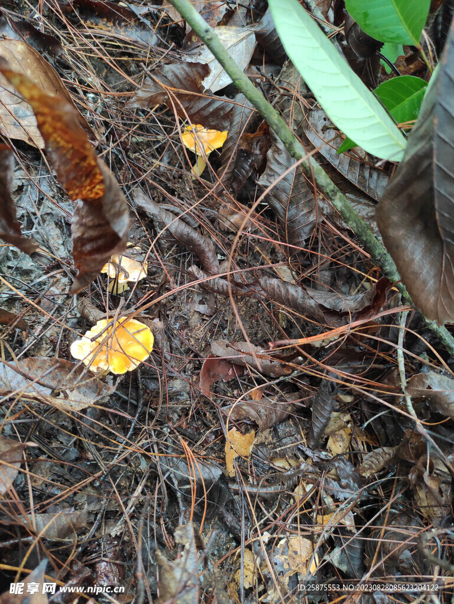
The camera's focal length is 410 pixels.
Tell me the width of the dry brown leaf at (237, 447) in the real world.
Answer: 17 millimetres
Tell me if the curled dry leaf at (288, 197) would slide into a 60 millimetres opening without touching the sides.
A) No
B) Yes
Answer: B
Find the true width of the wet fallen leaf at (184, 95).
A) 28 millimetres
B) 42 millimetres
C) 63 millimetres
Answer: B
